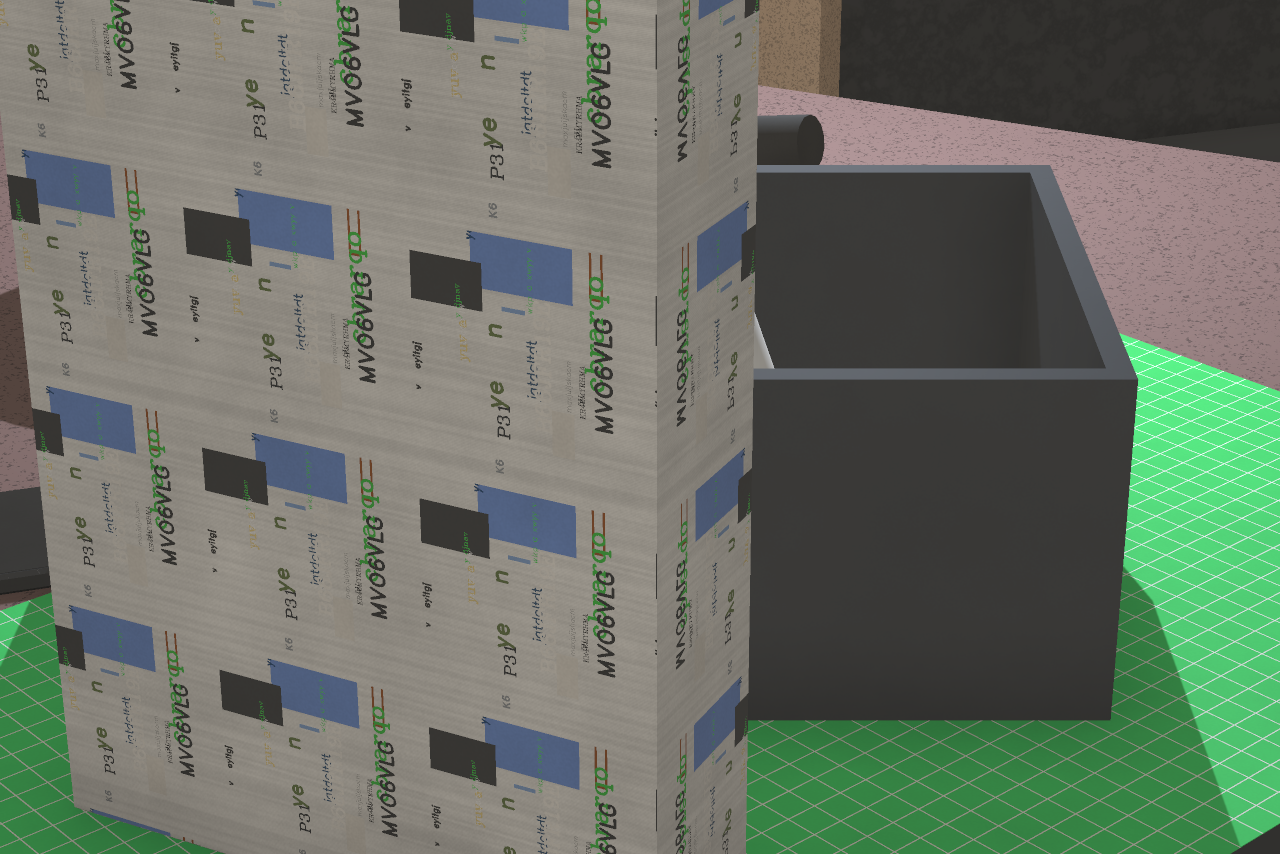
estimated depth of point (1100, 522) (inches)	32.8
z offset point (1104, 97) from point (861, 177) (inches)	114.3
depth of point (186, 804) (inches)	31.2
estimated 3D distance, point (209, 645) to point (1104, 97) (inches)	128.9
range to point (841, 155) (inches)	54.2
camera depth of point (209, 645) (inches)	30.0
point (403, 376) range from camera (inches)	27.3
